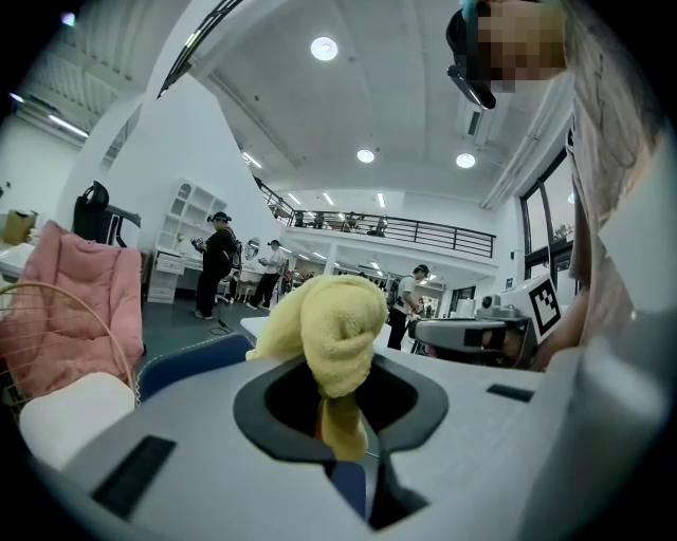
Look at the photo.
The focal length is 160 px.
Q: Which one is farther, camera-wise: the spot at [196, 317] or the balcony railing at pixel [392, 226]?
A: The balcony railing at pixel [392, 226], I'd say.
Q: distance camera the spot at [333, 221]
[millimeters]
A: It's 6198 millimeters away.
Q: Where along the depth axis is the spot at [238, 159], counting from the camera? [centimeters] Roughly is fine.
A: Estimated at 251 centimeters.
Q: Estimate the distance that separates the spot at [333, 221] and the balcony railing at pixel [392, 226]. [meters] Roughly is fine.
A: That's roughly 2.30 meters.
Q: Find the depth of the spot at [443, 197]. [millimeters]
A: About 4801 millimeters.
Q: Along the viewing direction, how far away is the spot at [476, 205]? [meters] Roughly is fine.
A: Close to 4.37 meters.
